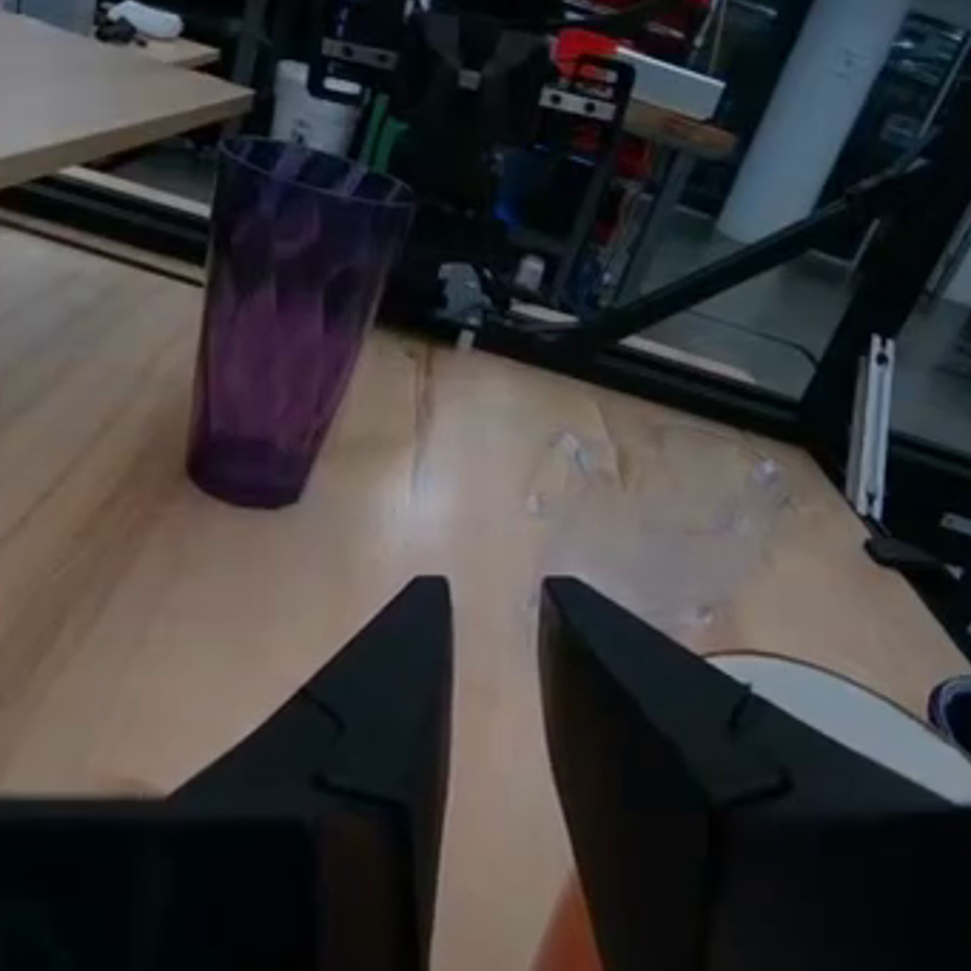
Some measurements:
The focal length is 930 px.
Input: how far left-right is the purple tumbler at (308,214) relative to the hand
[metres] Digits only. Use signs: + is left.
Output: +0.056
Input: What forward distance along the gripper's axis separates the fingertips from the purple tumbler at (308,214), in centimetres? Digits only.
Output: 28.7
